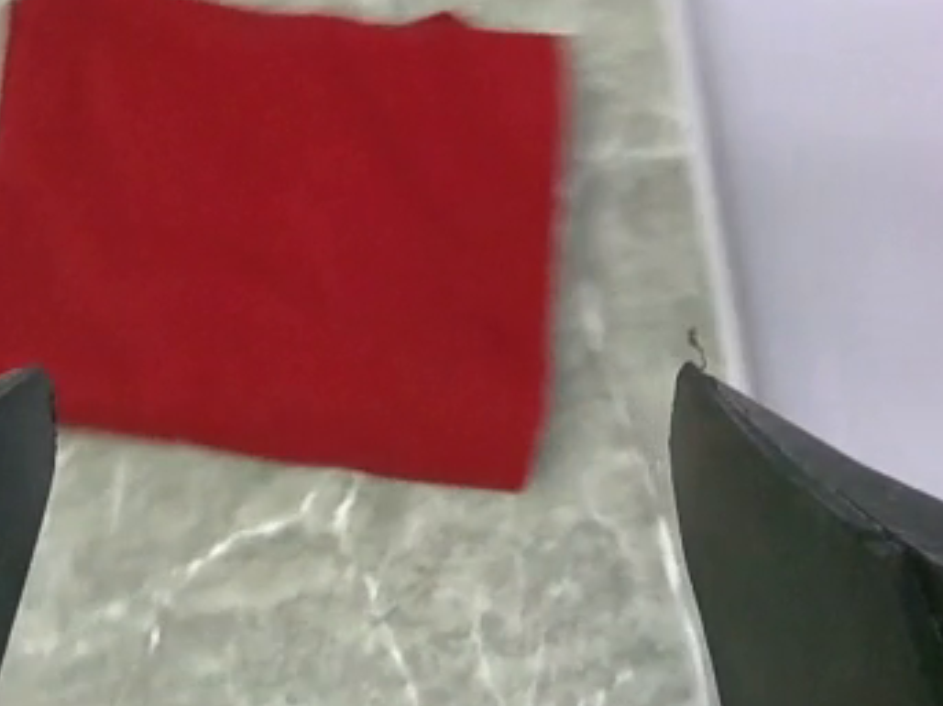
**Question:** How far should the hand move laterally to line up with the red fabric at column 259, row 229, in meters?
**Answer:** Maybe 0.055 meters to the left.

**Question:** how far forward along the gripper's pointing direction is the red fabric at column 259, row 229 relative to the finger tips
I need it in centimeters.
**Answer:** Still 22.6 centimeters.

